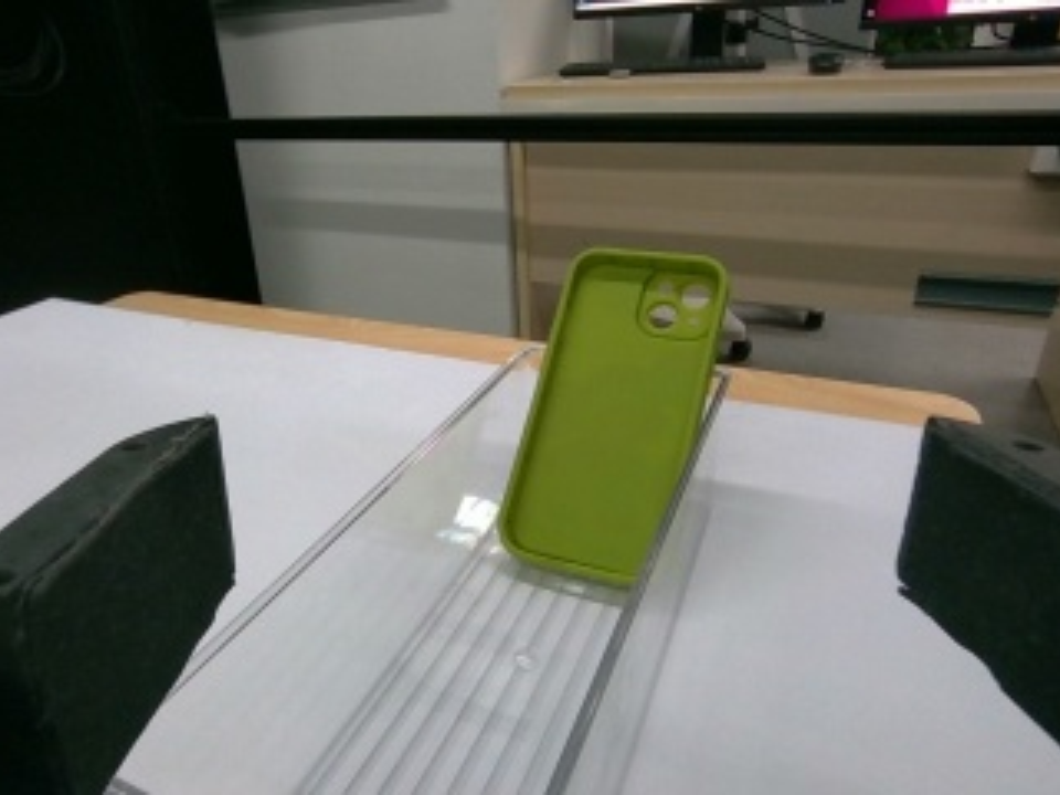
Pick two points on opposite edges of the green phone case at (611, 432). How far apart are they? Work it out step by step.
Real span: about 15.2 cm
Edges: (573, 573), (660, 253)
Apparent span = sqrt((660 - 573)^2 + (573 - 253)^2) = 332 px
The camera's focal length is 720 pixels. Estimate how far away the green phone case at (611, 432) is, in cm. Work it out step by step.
Distance from the camera = focal length * real span / apparent span = 720 * 15.2 / 332 = 33.0 cm
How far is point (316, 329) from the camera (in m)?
0.664
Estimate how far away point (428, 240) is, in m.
1.708
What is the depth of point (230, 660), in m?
0.209
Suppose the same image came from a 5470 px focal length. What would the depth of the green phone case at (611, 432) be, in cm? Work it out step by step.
Distance from the camera = focal length * real span / apparent span = 5470 * 15.2 / 332 = 250.4 cm
